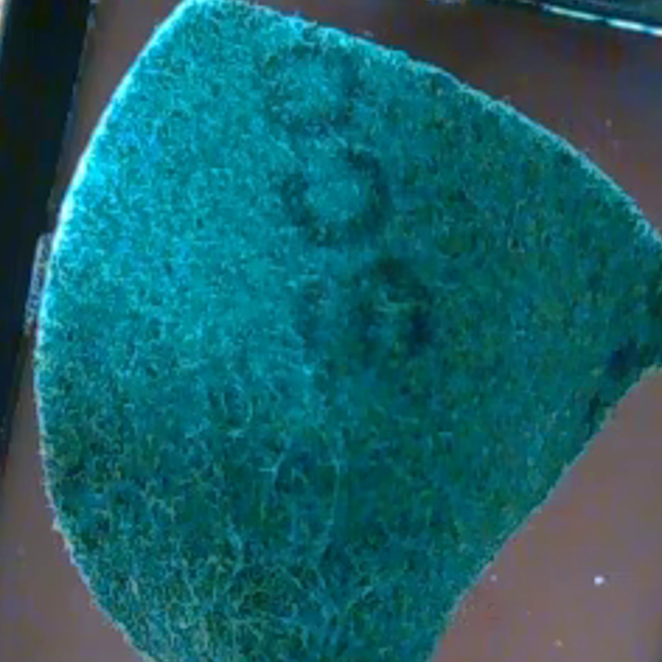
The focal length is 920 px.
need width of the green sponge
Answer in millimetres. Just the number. 46
